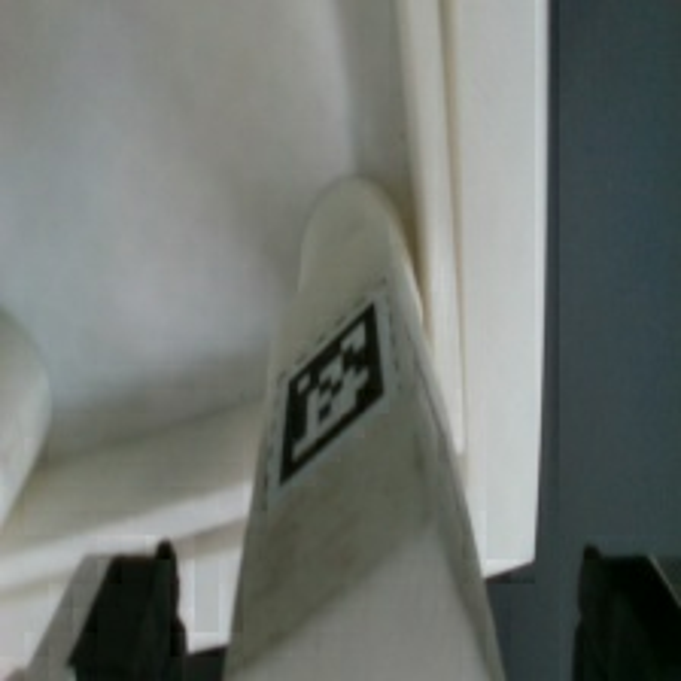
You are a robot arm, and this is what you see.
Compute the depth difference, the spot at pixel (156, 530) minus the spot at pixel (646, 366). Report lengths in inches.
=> -1.0 inches
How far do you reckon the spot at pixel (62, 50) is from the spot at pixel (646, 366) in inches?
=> 7.6 inches
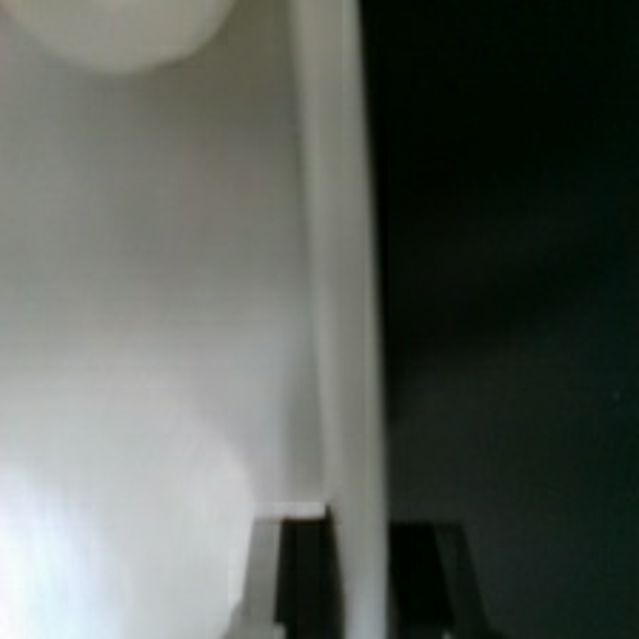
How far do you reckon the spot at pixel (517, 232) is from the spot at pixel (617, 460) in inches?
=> 1.9 inches
